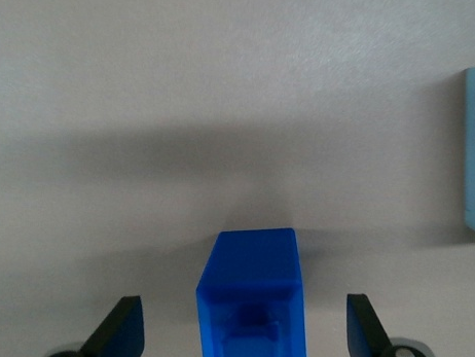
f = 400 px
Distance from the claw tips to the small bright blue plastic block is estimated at 1.1 cm.
